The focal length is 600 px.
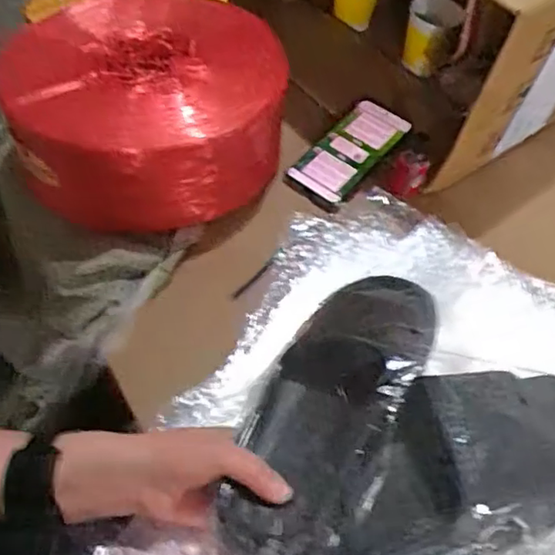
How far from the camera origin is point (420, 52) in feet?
2.588

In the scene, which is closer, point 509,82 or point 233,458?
point 233,458

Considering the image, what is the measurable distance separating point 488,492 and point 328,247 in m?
0.299

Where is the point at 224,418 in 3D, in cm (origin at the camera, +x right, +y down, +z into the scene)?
(-4.4, 11.8, 50.7)

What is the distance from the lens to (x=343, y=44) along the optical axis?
86.8 centimetres

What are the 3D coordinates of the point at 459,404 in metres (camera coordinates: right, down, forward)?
(0.126, 0.088, 0.424)

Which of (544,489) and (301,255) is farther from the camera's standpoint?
(301,255)

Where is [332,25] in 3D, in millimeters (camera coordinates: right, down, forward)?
(81, -369, 872)

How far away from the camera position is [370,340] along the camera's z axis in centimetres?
46.0

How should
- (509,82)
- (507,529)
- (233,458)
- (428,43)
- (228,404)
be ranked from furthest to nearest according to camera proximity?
(428,43) → (509,82) → (228,404) → (233,458) → (507,529)

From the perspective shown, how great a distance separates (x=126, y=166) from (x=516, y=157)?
49.6 cm

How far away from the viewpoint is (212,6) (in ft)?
2.075

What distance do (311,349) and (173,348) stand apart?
321mm

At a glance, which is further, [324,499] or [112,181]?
[112,181]

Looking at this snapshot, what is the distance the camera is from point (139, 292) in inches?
22.53

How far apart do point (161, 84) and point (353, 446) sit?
379 mm

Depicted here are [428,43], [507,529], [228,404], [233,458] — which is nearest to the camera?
[507,529]

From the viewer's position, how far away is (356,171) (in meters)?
0.680

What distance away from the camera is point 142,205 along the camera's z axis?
0.613 metres

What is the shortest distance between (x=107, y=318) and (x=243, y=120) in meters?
0.224

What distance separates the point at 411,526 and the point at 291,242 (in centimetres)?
31.5

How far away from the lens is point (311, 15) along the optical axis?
34.80 inches

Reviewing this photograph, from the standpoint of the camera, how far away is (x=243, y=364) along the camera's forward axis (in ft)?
1.764
